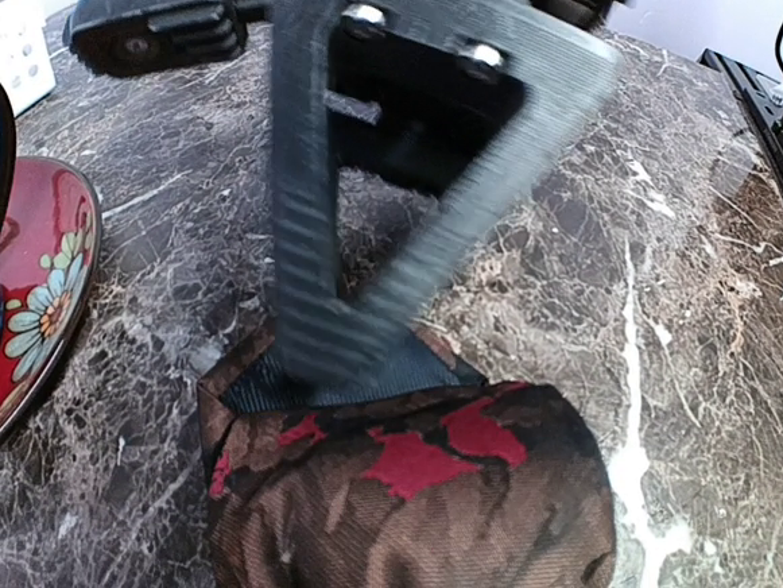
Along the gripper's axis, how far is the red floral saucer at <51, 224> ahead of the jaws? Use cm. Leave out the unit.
7.6

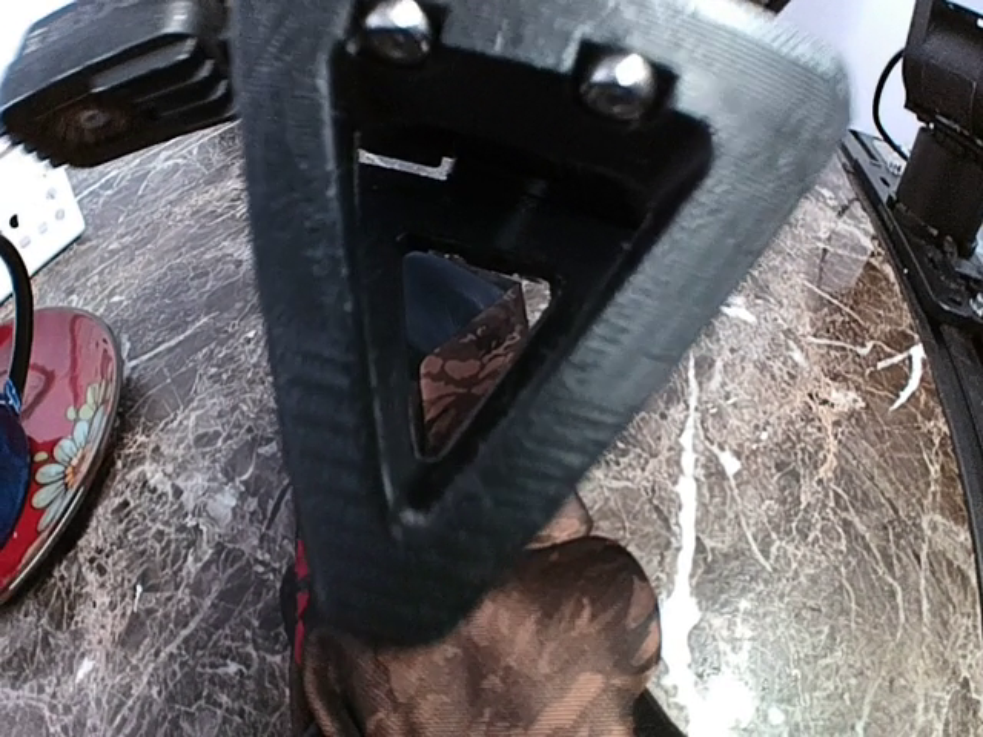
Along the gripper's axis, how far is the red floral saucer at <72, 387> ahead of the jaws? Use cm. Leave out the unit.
8.7

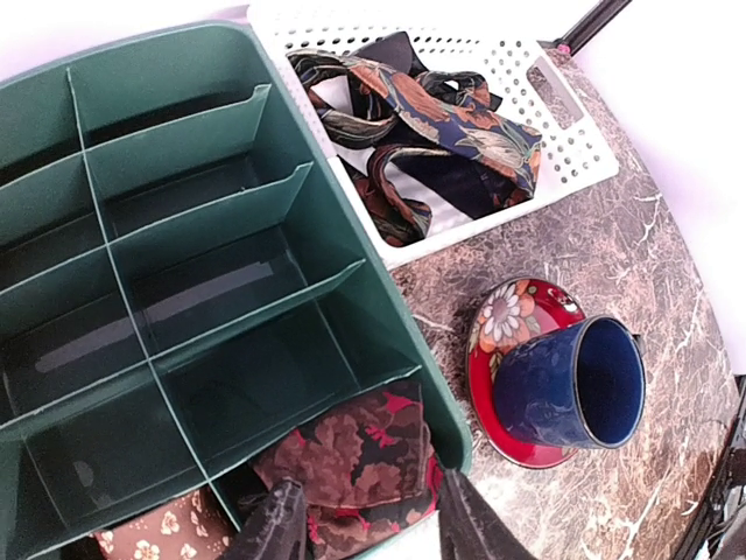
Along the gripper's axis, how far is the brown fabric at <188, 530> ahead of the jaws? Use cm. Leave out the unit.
2.1

